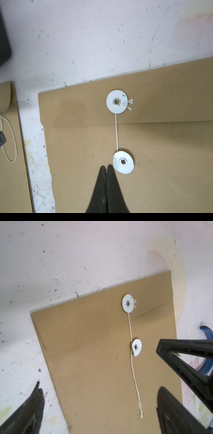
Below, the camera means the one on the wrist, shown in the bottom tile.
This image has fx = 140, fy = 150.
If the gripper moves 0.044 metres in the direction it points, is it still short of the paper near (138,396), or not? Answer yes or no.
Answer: yes
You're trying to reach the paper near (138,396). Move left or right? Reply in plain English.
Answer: With respect to the fingers, the paper near (138,396) is located on the right.
